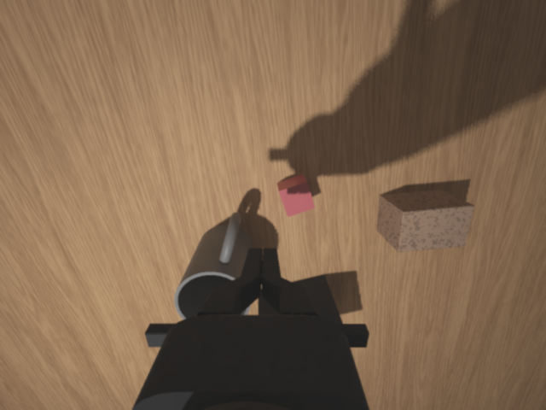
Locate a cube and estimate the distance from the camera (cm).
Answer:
(295, 195), 24.6 cm

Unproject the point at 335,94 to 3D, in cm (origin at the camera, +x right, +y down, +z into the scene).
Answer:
(6.3, -11.0, 24.1)

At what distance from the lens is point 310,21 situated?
8.60 inches

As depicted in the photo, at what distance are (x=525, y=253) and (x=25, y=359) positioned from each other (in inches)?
28.31

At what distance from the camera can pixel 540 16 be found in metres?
0.224

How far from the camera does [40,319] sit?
1.075 ft

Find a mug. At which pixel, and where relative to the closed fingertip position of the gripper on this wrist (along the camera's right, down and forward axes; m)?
(212, 266), offset (-0.046, 0.018, 0.049)

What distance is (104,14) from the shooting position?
0.690 feet

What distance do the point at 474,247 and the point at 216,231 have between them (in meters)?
0.331

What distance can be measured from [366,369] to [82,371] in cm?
44.3

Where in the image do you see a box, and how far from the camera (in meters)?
(423,220), 0.238 meters

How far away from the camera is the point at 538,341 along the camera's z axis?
1.264 ft

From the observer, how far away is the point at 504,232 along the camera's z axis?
0.309 metres

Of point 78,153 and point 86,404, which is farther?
point 86,404

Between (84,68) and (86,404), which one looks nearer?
(84,68)

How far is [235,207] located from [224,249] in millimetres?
79

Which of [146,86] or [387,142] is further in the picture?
[387,142]

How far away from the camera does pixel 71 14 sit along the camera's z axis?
0.209 m

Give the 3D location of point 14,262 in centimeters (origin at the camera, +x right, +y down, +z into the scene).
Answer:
(-31.5, 7.0, 29.5)

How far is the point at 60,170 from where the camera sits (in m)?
0.257
